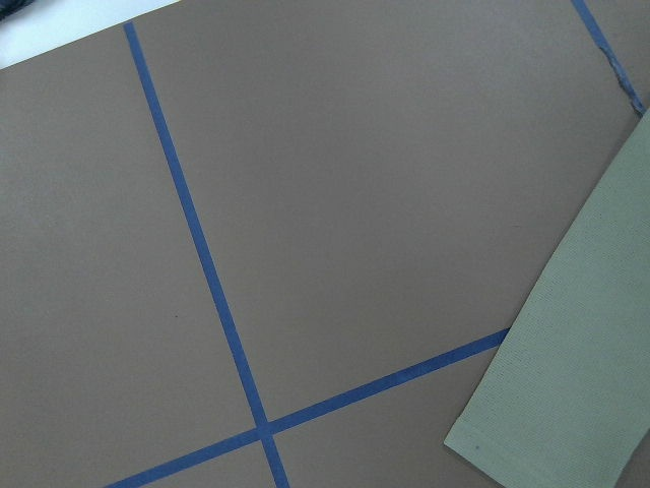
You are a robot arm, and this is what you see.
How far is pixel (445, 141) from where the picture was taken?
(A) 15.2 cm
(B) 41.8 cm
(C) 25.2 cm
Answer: B
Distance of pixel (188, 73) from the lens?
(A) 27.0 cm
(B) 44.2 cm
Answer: B
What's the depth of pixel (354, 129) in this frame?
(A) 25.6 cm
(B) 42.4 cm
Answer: B
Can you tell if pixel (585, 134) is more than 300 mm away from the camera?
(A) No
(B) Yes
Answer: B
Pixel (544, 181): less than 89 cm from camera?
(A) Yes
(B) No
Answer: A
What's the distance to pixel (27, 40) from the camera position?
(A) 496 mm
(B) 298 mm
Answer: A
